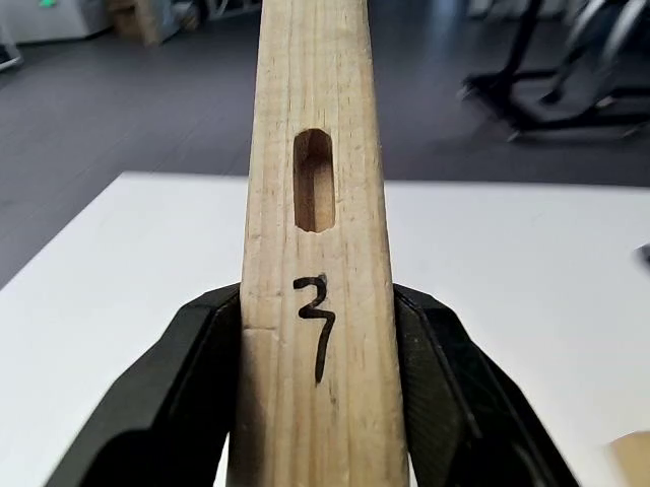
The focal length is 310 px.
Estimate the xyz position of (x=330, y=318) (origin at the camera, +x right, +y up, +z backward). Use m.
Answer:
(0.001, -0.013, -0.077)

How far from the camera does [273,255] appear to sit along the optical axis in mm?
84

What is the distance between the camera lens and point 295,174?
96 mm

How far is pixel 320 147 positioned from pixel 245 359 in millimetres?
71

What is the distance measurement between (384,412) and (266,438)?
0.027 metres

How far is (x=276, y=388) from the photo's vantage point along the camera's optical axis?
0.072 m

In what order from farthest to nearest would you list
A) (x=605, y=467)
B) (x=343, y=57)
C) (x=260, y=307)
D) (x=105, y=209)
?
(x=105, y=209)
(x=605, y=467)
(x=343, y=57)
(x=260, y=307)

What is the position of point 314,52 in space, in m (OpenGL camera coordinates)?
(-0.004, 0.076, -0.110)

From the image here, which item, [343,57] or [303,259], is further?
[343,57]

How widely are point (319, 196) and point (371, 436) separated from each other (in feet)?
0.226

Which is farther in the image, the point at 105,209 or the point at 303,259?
the point at 105,209

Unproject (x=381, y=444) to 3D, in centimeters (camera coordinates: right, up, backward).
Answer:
(1.2, -3.9, -6.8)

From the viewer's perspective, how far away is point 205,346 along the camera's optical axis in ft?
0.210

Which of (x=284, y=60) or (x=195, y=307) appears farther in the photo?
(x=284, y=60)

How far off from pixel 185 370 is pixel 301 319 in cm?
2.9

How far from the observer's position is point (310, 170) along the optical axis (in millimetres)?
104

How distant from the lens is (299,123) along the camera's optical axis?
0.100 metres

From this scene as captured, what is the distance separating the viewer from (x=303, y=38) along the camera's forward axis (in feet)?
0.369

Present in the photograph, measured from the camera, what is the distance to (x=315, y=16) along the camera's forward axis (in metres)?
0.116

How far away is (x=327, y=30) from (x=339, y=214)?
7.6cm

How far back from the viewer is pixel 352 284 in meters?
0.080

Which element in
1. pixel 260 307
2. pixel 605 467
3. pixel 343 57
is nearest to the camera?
pixel 260 307
